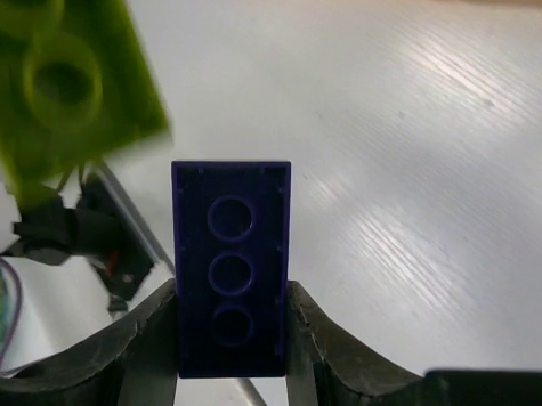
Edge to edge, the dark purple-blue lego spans thirty-one millimetres.
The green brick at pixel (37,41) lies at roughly seventy-seven millimetres from the camera.
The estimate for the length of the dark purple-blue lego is sixty-three millimetres.
